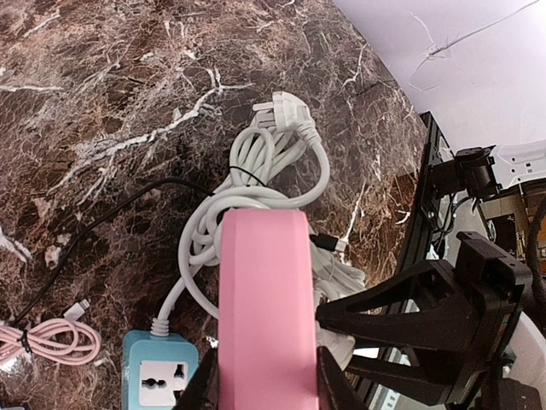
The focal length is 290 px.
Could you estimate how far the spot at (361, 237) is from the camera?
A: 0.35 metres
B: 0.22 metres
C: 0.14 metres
A: 0.35 metres
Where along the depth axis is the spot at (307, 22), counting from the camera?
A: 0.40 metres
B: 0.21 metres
A: 0.40 metres
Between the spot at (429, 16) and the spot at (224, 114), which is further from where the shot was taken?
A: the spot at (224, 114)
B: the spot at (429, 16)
B: the spot at (429, 16)
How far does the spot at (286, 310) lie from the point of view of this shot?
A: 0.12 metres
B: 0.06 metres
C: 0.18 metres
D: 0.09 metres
D: 0.09 metres
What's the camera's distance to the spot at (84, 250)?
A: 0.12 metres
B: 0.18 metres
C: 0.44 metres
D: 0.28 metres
B: 0.18 metres
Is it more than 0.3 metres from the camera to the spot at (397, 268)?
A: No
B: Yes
B: Yes
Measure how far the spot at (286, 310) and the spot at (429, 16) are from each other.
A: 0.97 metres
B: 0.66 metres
B: 0.66 metres
